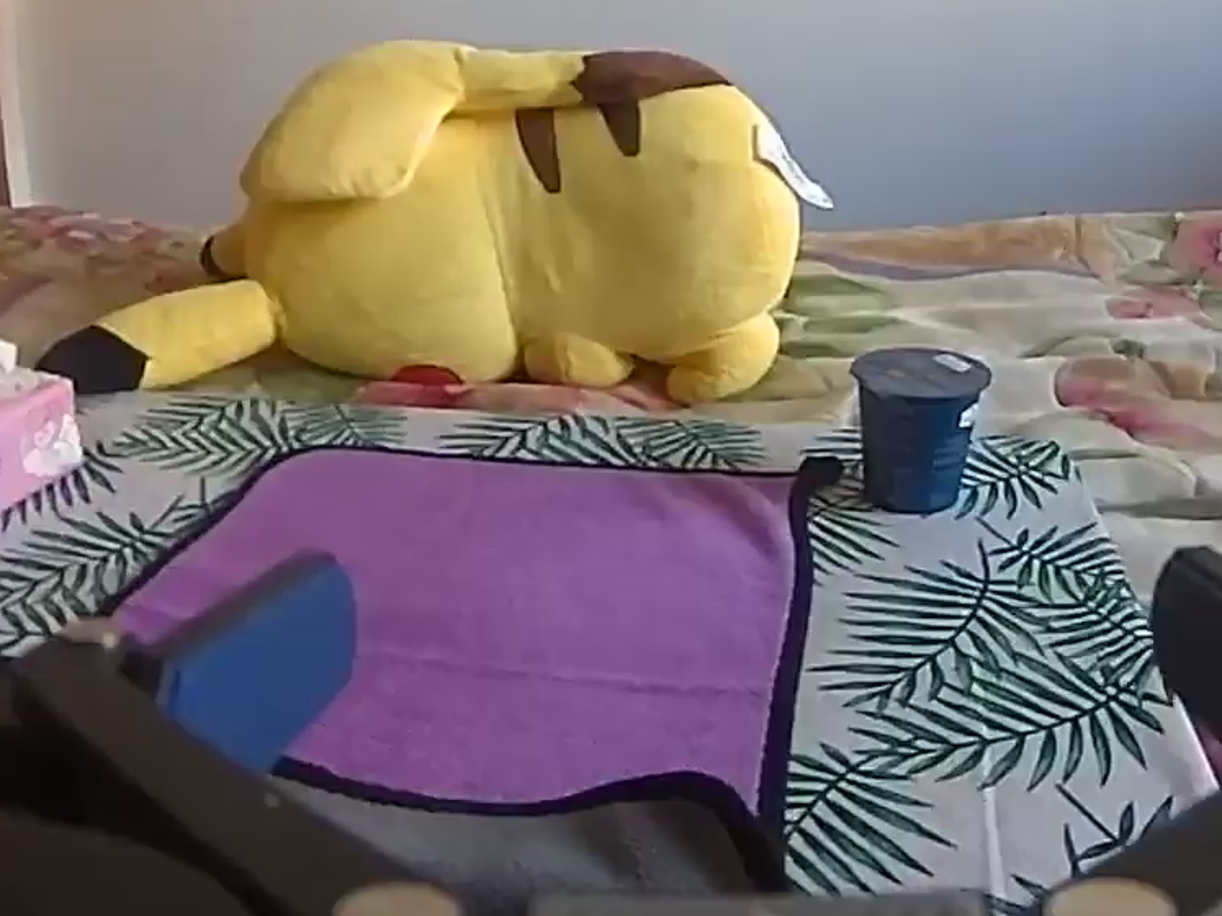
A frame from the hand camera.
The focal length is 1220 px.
Operator: If the aim is to nudge the big yellow plush toy seen at x=568, y=218 so it ends up nearer the small dark blue cup seen at x=921, y=395, should the gripper contact the big yellow plush toy seen at x=568, y=218 on its right or left side from the camera's perspective?
[a] right
[b] left
Robot: [b]
Operator: If the small dark blue cup seen at x=921, y=395 were mistakenly moved to exactly where the big yellow plush toy seen at x=568, y=218 is, would it shift to the left or right?
[a] left
[b] right
Robot: [a]
Operator: If the image is read out row by row starting from the top, is the small dark blue cup seen at x=921, y=395 reached before the big yellow plush toy seen at x=568, y=218?
[a] yes
[b] no
Robot: [b]
